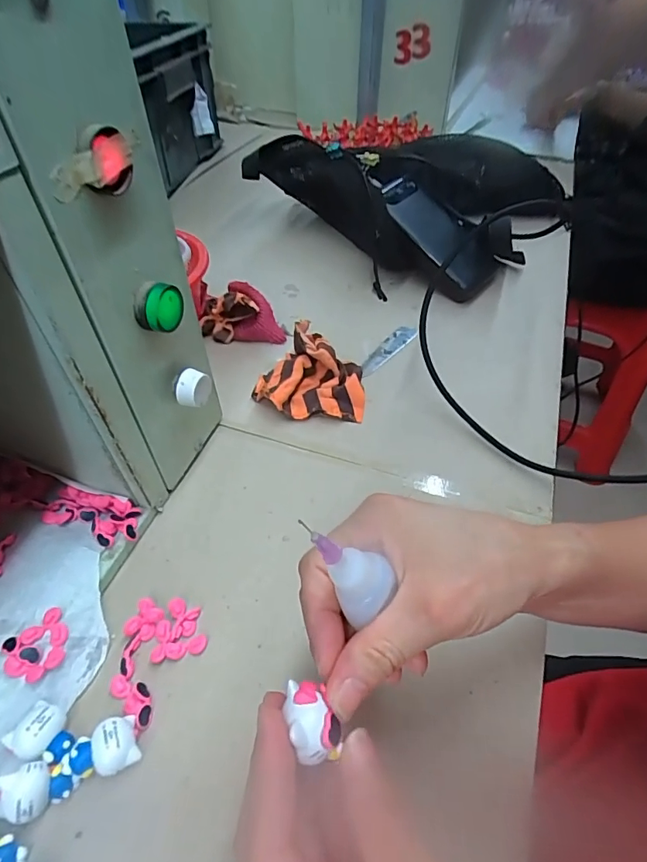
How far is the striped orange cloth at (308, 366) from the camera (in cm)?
44.3
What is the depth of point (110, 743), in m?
0.241
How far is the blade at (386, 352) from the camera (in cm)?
48.8
